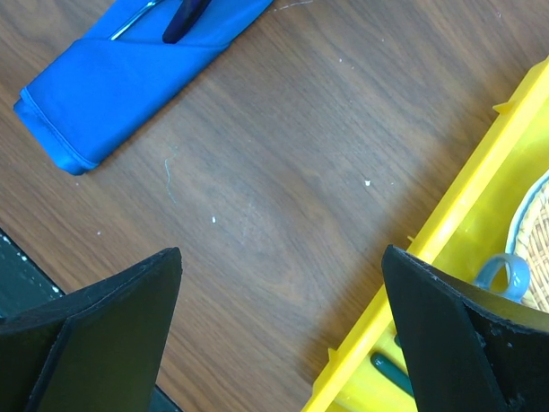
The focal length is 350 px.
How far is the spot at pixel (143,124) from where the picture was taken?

The spot at pixel (143,124) sits about 31.6 cm away.

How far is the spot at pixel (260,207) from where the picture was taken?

The spot at pixel (260,207) sits about 31.7 cm away.

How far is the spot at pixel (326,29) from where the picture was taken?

The spot at pixel (326,29) sits about 29.1 cm away.

